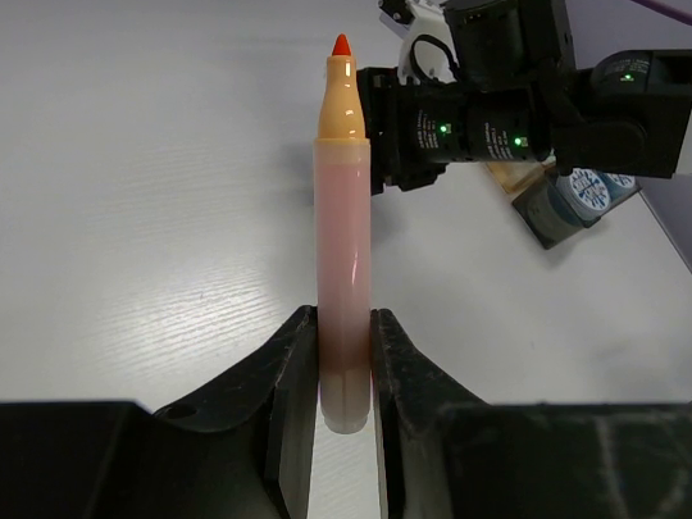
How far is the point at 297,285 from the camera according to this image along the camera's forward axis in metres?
0.430

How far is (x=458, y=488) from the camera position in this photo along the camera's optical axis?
0.032 metres

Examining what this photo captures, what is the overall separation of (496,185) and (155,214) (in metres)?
0.391

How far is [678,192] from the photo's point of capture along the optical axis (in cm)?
74.5

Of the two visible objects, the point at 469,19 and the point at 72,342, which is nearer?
the point at 469,19

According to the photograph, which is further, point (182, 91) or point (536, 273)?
point (536, 273)

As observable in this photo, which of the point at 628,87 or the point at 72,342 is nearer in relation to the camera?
the point at 628,87

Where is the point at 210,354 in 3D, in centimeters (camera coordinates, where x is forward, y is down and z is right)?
(37.4, 7.0, -10.0)

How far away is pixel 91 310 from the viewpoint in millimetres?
354

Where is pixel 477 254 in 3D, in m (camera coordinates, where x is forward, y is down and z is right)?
(0.536, -0.005, 0.142)

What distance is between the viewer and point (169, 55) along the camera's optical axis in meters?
0.481

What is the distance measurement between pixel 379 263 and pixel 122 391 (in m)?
0.243

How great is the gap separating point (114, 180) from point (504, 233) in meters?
0.402

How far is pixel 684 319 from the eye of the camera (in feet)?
2.114

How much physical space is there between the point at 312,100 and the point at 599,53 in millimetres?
552

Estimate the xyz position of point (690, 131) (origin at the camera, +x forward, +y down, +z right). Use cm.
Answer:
(28.2, -7.5, 20.0)

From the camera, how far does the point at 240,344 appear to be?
38.7 cm

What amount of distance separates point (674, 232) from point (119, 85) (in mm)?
789

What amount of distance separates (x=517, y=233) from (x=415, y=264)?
0.160 metres

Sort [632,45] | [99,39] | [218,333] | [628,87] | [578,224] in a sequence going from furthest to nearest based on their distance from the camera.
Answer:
1. [632,45]
2. [578,224]
3. [99,39]
4. [218,333]
5. [628,87]

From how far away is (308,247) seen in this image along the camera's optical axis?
1.477 feet

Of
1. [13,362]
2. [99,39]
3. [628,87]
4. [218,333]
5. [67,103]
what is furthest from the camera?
[99,39]

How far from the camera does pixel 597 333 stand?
560mm
